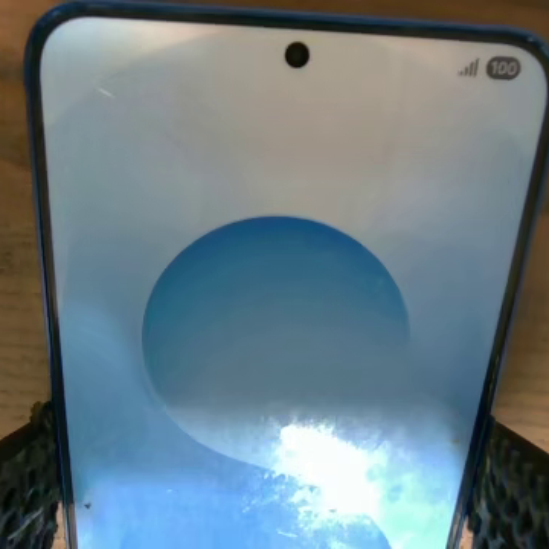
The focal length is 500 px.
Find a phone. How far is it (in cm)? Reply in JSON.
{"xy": [292, 157], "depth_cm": 7.4}
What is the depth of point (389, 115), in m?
0.073
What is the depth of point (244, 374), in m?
0.084
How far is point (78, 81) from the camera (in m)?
0.070
